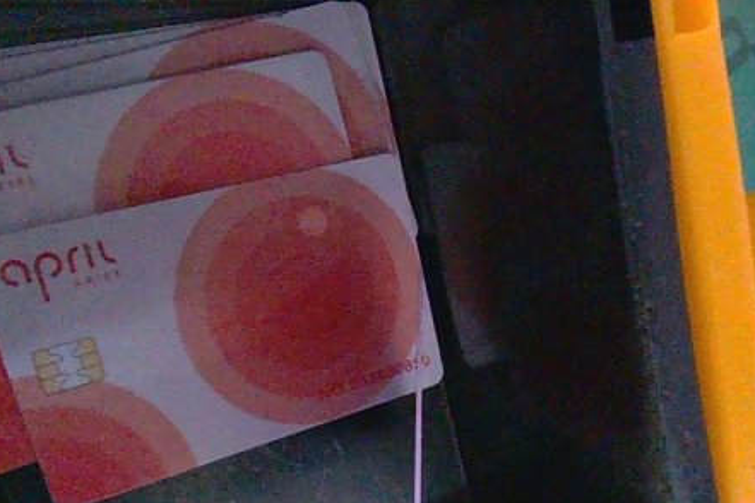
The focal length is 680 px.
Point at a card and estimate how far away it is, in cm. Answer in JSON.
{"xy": [266, 315], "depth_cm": 14.1}
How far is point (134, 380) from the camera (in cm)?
13.3
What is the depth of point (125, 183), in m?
0.128
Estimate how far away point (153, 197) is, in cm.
13.0
